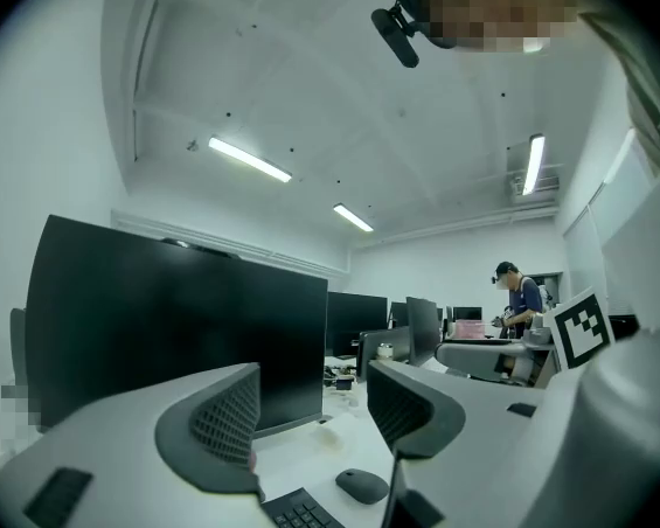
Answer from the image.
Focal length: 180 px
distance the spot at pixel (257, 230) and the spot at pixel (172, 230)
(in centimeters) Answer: about 154.4cm
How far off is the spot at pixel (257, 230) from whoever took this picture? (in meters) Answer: about 3.321m
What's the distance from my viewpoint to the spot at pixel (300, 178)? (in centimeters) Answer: about 314.6cm
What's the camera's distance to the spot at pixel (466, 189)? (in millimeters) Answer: about 2969mm
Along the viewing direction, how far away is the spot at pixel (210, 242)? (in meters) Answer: about 2.617m
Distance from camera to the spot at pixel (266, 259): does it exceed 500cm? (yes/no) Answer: no
